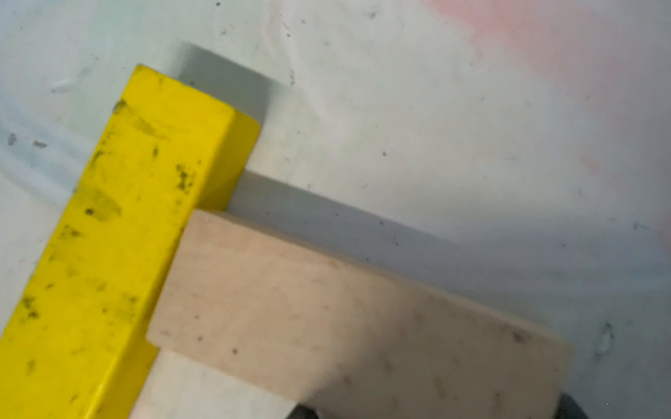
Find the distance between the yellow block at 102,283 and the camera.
114 millimetres
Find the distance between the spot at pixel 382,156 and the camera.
109 millimetres
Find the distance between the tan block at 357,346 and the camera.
91 millimetres
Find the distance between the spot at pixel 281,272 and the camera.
98 millimetres
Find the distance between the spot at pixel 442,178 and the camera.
105 millimetres
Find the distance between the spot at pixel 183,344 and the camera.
105 millimetres
